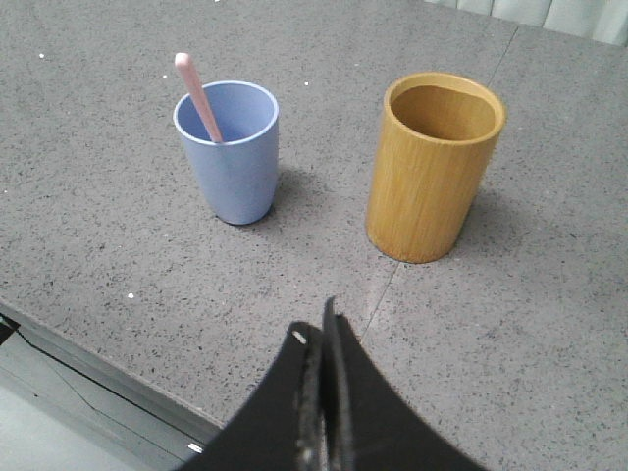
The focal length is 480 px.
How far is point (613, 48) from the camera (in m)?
0.627
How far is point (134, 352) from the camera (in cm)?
35.3
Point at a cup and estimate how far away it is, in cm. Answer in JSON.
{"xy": [234, 169], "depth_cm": 36.1}
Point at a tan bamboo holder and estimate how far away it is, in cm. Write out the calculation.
Location: (444, 122)
Edge pixels: (385, 253), (458, 76)
Size in pixels = √((458 - 385)² + (253 - 76)²) = 191 px
True size ≈ 14.8 cm
Depth = focal length × true size / size in pixels = 480 × 14.8 / 191 = 37.2 cm
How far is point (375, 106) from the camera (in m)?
0.545
